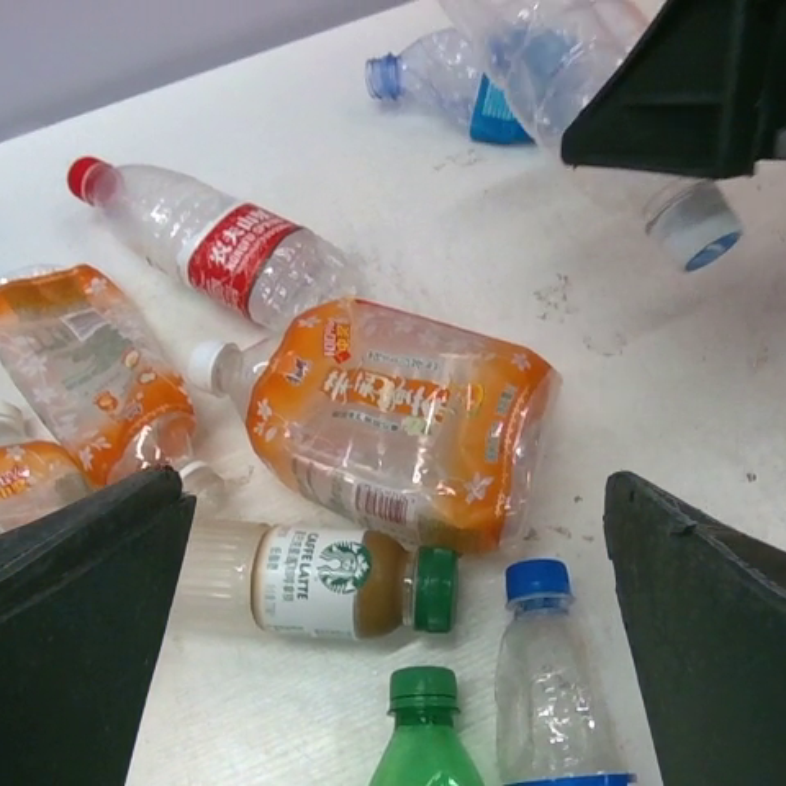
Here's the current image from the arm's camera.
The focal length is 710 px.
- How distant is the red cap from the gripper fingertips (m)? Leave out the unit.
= 0.444
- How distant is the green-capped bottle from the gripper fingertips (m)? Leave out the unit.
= 0.188
